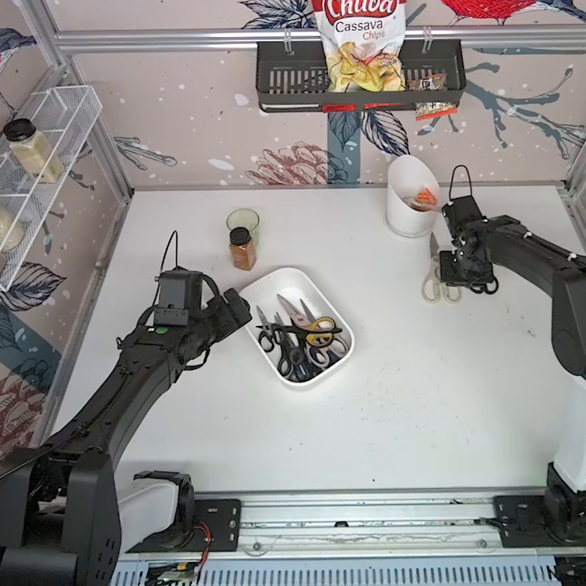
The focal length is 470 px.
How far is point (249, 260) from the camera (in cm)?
105.3
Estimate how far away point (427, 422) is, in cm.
85.9
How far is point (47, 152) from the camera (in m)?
0.775
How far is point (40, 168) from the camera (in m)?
0.759
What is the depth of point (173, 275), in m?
0.685
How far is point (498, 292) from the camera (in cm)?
102.8
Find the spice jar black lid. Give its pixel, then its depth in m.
(31, 147), 0.744 m
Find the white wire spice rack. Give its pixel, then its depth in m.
(22, 184), 0.806 m
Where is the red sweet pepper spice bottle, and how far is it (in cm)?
(243, 248), 101.4 cm
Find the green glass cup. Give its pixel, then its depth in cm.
(240, 218), 109.7 cm
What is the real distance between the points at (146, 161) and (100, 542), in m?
0.954
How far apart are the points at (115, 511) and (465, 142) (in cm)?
105.5
